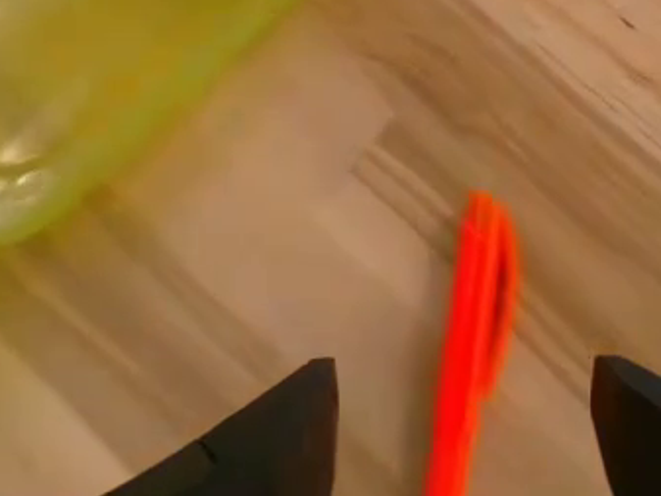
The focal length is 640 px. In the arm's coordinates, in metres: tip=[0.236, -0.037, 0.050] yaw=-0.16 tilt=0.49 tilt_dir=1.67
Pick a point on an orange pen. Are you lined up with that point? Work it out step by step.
Orange pen: pixel (487, 265)
Where the gripper would land: (485, 368)
Gap right in the picture ~ 0.001 m
Gap up in the picture ~ 0.027 m
Picture right, in the arm's axes = (cos(yaw), sin(yaw)) = (cos(-0.16), sin(-0.16)) = (0.987, -0.159)
Picture up, in the arm's axes = (-sin(yaw), cos(yaw)) = (0.159, 0.987)
Move = gap right * picture right + gap up * picture up = 0.001 * (0.987, -0.159) + 0.027 * (0.159, 0.987) = (0.005, 0.026) m
Goal = tip + move = (0.236, -0.037) + (0.005, 0.026) = (0.241, -0.011) m
Length of the move = sqrt(0.005**2 + 0.026**2) = 0.026 m
Lined up (within 0.02 m)? 0.026 >= 0.02, so no
